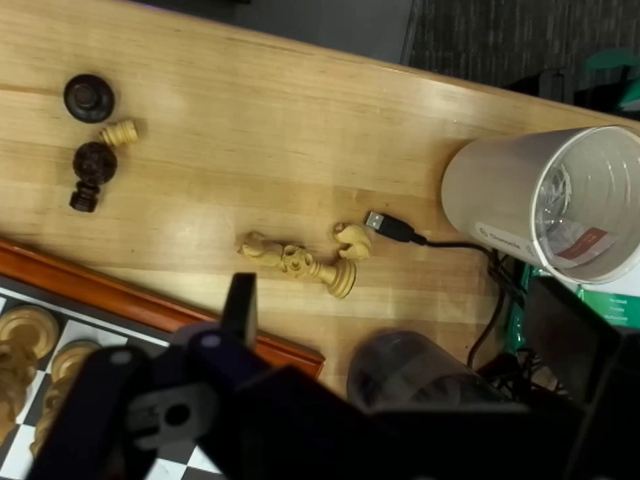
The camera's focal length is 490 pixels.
- Check whether the dark bottle @ (405,369) lies at a greater depth than the point at (555,271).
- Yes
- What depth would a depth sensor at the camera report for the point at (223,255), in centimeters?
- About 35.7 centimetres
- The point at (381,29) or the point at (282,252): which one is farther away from the camera?
- The point at (381,29)
